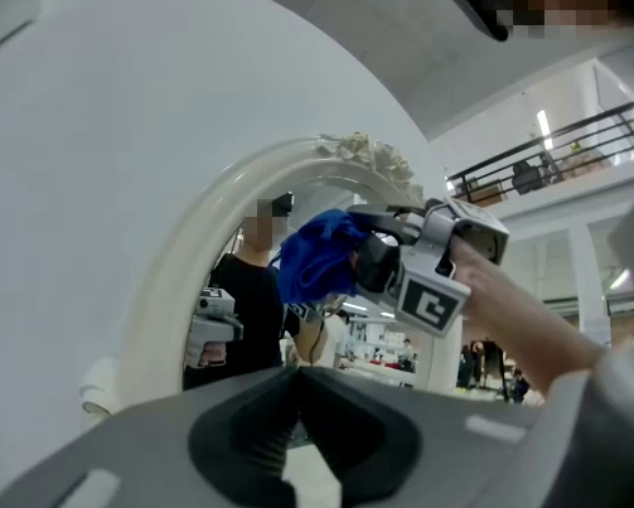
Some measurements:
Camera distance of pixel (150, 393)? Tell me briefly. Measured from the camera, pixel (150, 393) is 9.5 cm away.
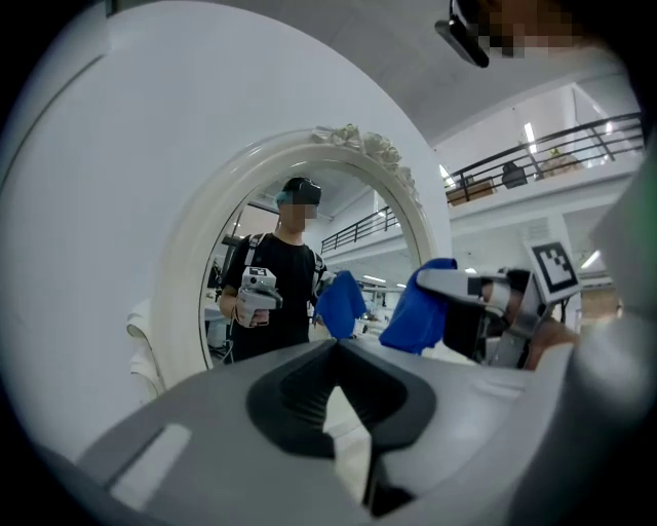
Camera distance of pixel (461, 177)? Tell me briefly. Measured from the camera, pixel (461, 177) is 214.5 cm away.
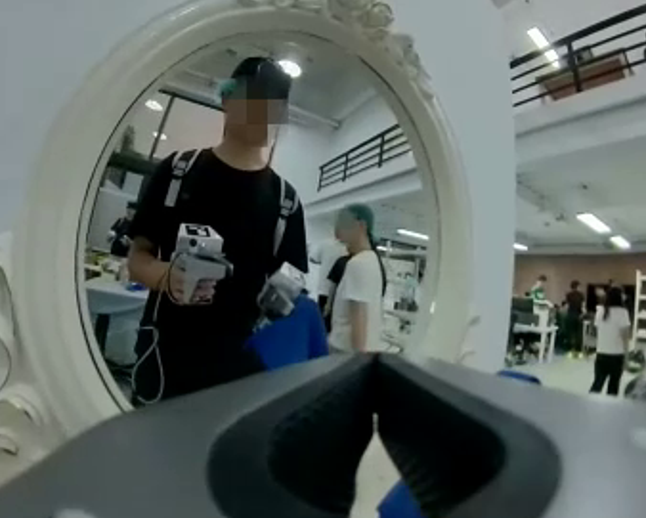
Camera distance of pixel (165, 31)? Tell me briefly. Measured from the camera, pixel (165, 31) is 21.8 cm away.
